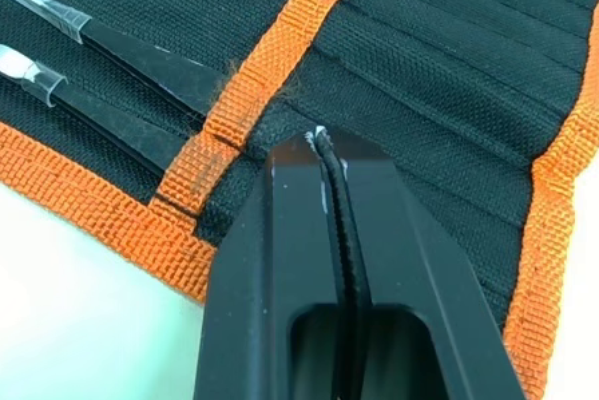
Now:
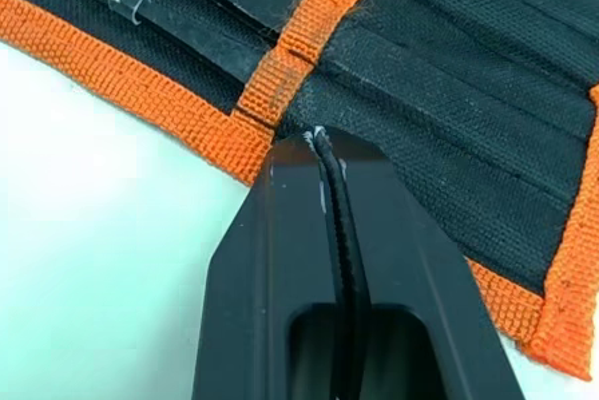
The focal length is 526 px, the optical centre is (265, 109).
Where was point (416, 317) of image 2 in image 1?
on the gripper
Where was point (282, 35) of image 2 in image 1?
[208, 119]
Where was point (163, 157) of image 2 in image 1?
[73, 254]
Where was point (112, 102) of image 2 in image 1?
[20, 193]
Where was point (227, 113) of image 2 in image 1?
[146, 202]
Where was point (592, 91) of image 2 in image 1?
[536, 164]
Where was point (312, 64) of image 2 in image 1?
[238, 150]
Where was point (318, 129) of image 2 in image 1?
on the gripper
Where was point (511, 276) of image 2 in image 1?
hidden
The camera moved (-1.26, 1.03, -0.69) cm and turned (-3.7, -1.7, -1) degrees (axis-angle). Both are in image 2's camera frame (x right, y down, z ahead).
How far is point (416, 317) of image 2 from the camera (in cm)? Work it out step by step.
Same point in image 1: it moves with the camera, so can't triangulate
Depth: about 5.7 cm
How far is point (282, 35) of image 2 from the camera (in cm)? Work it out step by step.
Same point in image 1: (208, 119)
Lens distortion: small
Corrected for the turn = (208, 119) rotated by (3.7, 1.7, 1) degrees = (224, 84)
Parallax in x = 224 - 282 = -58 px
Pixels from centre = 224 - 265 = -41 px
Depth = (focal length * move right - pixels from centre * move ahead) / parallax = (526 * (-1.26) - (-41) * (-0.69)) / (-58) = (-662.76 - 28.29) / (-58) = -691.05 / (-58) = 11.9 cm
